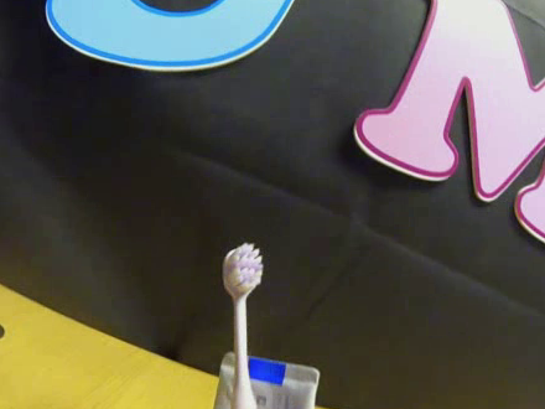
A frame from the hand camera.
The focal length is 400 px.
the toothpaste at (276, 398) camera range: 13.3 centimetres
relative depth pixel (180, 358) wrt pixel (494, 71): 6.7 centimetres
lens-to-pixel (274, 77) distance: 37.0 centimetres
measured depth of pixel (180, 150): 38.2 centimetres
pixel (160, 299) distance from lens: 41.5 centimetres
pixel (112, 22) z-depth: 35.5 centimetres
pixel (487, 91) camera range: 37.0 centimetres
